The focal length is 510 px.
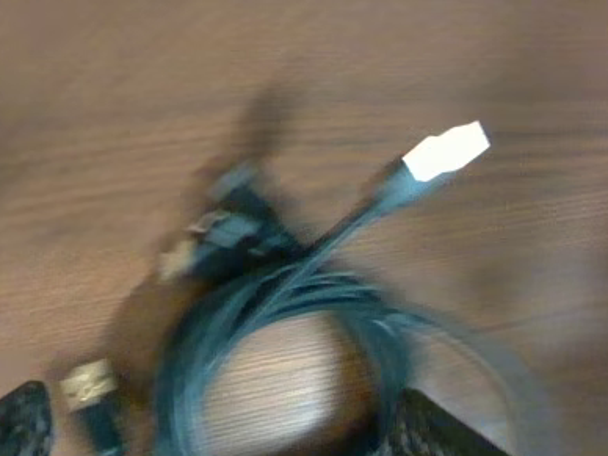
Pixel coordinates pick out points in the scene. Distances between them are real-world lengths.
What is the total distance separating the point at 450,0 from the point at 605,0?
0.10 metres

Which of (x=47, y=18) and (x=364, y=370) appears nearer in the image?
(x=47, y=18)

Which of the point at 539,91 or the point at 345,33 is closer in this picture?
the point at 345,33

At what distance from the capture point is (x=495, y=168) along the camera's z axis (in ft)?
0.87

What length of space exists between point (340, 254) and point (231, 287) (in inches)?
2.25

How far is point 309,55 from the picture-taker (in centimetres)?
23.2

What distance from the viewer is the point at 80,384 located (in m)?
0.18

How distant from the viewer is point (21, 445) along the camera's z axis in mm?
72

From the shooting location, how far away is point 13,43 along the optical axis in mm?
183

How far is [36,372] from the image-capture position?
0.17 m

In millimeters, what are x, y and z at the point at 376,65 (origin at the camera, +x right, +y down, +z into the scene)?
(33, -76, 246)

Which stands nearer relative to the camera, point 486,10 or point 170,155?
point 170,155

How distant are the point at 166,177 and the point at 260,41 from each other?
0.08 m

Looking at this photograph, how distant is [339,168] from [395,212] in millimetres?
33

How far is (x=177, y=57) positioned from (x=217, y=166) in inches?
1.93

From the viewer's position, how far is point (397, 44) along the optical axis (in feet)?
0.83

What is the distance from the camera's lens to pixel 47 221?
0.589 ft

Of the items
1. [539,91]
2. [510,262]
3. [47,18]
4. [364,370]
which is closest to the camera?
[47,18]

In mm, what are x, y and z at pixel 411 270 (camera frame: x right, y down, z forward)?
(47, 19, 239)

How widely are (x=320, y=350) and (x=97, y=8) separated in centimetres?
16.8

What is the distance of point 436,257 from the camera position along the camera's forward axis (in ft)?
0.80

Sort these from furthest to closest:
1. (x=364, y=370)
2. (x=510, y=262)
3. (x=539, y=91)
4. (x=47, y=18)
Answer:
(x=539, y=91)
(x=510, y=262)
(x=364, y=370)
(x=47, y=18)

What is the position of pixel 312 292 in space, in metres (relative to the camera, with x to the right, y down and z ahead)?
(0.003, 0.025, 0.202)
